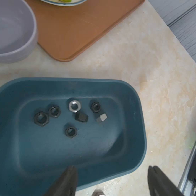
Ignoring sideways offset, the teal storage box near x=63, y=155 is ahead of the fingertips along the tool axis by 10 cm.
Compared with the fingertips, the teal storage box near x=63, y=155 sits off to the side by 9 cm to the left.
